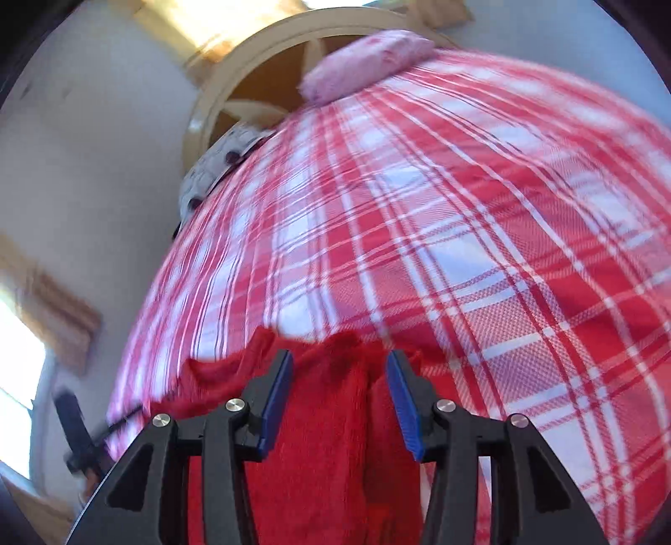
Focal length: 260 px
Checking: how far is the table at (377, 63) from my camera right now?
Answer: No table visible.
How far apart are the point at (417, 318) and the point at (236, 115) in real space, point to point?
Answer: ~61.1 inches.
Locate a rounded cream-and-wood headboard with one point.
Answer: (251, 80)
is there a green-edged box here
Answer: No.
